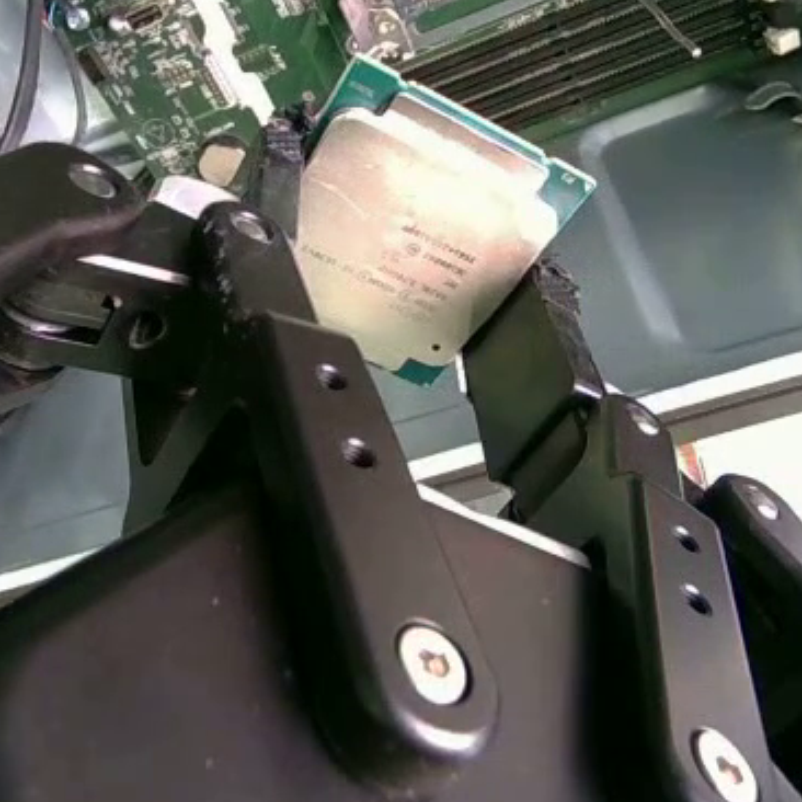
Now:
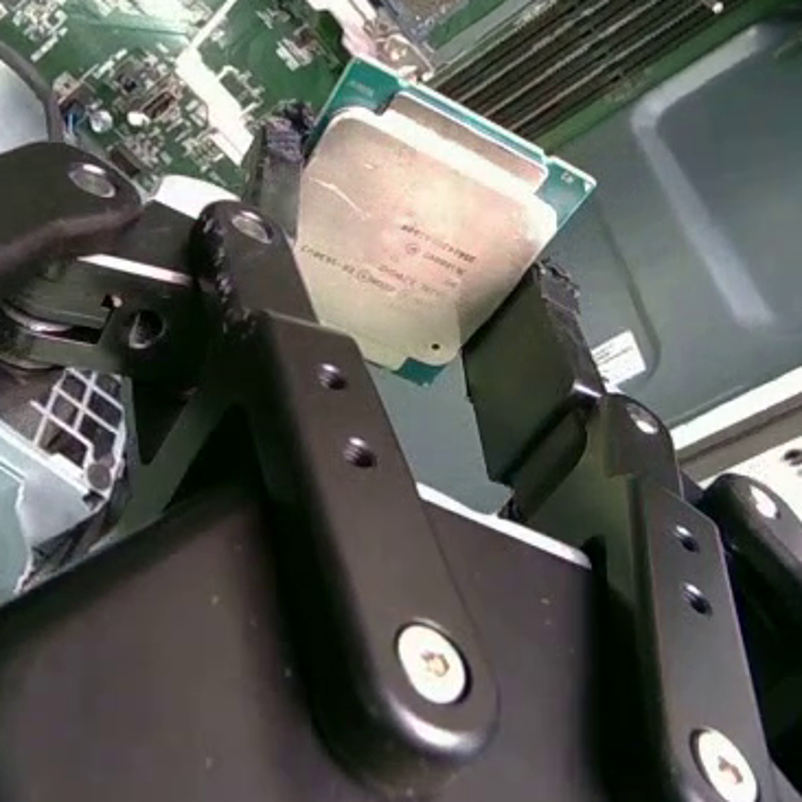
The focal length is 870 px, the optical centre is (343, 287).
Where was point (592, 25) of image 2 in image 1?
[566, 47]
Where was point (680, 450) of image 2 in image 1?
hidden
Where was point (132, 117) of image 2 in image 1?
[113, 22]
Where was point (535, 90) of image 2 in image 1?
[500, 95]
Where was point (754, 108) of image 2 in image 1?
[692, 157]
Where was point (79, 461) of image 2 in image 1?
out of view
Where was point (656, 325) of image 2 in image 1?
hidden
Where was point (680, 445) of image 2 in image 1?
hidden
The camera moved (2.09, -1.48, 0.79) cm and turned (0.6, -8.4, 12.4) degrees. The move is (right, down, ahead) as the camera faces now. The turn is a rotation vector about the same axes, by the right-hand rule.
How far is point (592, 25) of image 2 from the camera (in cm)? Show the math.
Match in image 1: (566, 47)
Lens distortion: small
Corrected for the turn = (566, 47) rotated by (-0.6, 8.4, -12.4) degrees = (647, -12)
Disparity in x = 647 − 592 = 55 px
Pixels from centre = 647 − 343 = 304 px
Depth = (focal length × move right − pixels from centre × move ahead) ÷ disparity = (870 × 2.09 − 304 × 0.79) ÷ 55 = (1818.3 − 240.16) ÷ 55 = 1578.14 ÷ 55 = 28.7 cm
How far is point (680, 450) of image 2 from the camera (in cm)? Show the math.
Match in image 1: hidden, so can't triangulate
Estimated depth ≈ 19.4 cm
